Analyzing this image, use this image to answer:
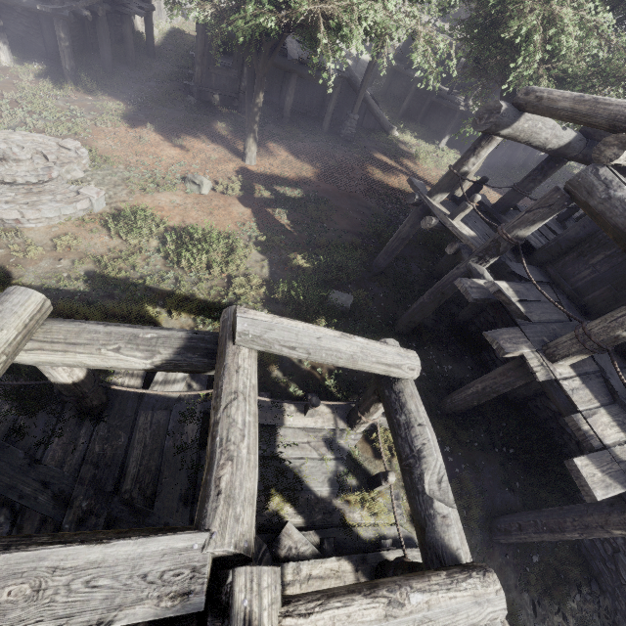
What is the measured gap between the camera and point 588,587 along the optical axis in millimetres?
6516

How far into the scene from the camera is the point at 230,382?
289 centimetres

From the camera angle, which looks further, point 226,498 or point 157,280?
point 157,280

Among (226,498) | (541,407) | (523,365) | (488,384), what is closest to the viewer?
(226,498)

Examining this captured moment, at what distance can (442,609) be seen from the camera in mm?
2336

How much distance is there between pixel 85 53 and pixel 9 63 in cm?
427

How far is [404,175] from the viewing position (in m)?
16.3

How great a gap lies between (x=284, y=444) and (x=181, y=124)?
542 inches

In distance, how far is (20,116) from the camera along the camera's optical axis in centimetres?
1035

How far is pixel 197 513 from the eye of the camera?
7.17ft

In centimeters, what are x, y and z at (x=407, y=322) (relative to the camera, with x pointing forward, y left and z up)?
(812, -245, -24)

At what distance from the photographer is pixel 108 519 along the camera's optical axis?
4195 millimetres

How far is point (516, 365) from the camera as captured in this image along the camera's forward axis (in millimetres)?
5664

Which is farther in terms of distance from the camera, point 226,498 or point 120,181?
point 120,181

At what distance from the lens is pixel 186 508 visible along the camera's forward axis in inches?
179

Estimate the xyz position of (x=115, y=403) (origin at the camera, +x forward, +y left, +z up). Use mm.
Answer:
(5160, 3249, -1492)

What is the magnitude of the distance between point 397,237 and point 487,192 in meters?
13.0

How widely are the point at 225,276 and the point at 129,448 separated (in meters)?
4.68

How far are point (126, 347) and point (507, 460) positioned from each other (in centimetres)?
750

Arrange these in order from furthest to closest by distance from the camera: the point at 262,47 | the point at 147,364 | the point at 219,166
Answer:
the point at 219,166, the point at 262,47, the point at 147,364

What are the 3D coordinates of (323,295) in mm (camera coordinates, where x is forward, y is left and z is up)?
(8430, -277, 461)

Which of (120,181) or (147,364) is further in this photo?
(120,181)

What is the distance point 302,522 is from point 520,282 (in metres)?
6.27
